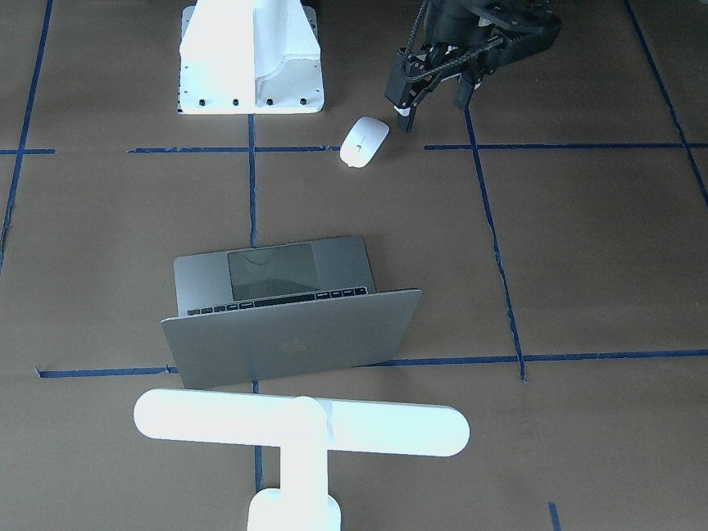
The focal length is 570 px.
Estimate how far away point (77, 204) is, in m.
0.934
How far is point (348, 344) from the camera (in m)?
0.752
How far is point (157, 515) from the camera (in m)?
0.751
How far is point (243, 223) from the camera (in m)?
0.934
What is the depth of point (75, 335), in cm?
84.5
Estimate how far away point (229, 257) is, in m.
0.897
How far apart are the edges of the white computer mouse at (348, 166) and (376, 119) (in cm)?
10.8
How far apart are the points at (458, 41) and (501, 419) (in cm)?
51.4
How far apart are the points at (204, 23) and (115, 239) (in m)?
0.412
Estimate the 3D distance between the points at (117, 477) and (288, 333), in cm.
31.2
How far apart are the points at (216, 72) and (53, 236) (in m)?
0.421
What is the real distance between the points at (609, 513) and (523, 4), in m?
0.657
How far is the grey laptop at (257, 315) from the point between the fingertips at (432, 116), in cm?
32.8
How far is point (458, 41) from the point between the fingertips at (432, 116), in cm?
12.5
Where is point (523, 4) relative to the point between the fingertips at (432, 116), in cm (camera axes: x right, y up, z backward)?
4.9, 5.7, 15.7
